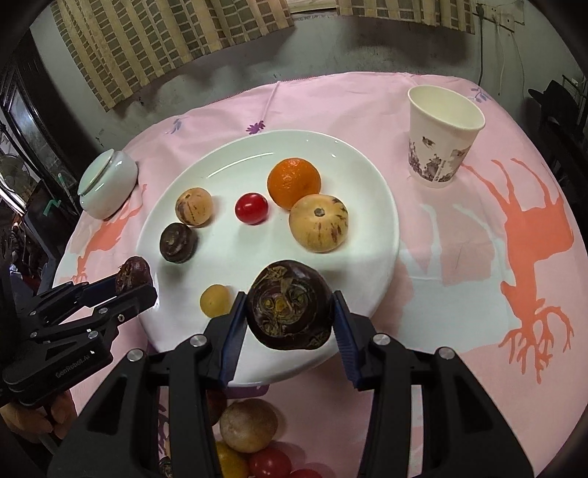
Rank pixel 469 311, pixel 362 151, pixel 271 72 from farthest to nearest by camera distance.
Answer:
pixel 271 72 → pixel 362 151 → pixel 469 311

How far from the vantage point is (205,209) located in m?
0.22

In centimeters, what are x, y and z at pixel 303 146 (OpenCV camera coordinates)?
(1.3, -10.2, 23.1)

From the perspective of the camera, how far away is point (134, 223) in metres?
0.28

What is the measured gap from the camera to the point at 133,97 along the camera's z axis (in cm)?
72.0

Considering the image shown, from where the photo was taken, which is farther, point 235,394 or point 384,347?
point 235,394

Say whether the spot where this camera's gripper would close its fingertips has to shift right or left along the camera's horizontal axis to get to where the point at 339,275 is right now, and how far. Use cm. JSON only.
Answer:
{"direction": "right", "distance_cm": 3.6}

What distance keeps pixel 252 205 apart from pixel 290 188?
0.129 feet

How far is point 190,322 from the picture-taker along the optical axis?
0.593 ft

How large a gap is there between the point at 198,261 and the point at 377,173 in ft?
0.61

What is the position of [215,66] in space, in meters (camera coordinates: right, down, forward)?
(-0.300, -0.687, 0.658)

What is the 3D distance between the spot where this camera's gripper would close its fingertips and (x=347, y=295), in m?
0.05

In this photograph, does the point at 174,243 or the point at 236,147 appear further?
the point at 236,147

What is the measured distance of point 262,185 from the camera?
0.24m

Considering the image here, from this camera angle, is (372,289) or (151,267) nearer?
(372,289)

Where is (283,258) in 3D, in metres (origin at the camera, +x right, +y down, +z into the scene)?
(-0.007, 0.015, 0.192)

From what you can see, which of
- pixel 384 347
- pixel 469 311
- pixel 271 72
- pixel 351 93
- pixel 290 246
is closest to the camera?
pixel 384 347

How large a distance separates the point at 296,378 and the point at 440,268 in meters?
0.14

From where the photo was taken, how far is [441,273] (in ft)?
0.49

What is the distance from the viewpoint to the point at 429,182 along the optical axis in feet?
0.61

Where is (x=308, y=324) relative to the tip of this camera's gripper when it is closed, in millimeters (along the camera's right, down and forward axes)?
(7, 2, -29)

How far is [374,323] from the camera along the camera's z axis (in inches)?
5.95

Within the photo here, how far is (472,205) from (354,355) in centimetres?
19.1

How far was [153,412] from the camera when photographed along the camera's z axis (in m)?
0.05

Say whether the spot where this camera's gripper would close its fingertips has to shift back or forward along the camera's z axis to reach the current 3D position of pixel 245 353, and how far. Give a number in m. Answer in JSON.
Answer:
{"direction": "forward", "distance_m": 0.024}

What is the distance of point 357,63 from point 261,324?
0.91 metres

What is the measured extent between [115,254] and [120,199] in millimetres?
117
